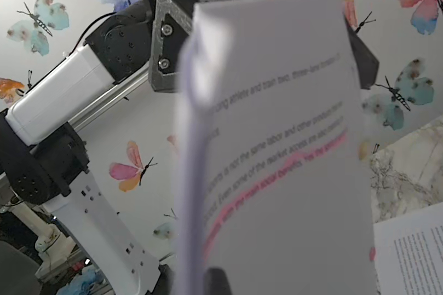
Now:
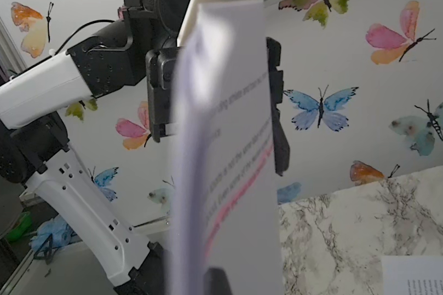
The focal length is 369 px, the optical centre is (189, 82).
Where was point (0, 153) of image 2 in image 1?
moved
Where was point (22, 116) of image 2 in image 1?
moved
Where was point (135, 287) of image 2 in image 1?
out of view
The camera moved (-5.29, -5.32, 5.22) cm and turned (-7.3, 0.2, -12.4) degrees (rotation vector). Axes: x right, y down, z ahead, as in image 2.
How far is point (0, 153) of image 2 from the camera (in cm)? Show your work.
In image 1: it moved, so can't triangulate
Depth by eye ≈ 48.0 cm
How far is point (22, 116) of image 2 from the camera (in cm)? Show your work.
In image 1: it moved, so can't triangulate
Depth by eye ≈ 45.6 cm
